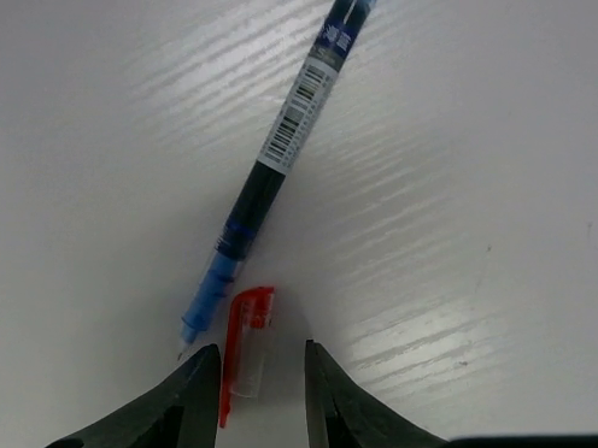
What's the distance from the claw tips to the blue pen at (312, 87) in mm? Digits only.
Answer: 79
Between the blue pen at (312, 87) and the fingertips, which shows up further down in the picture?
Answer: the fingertips
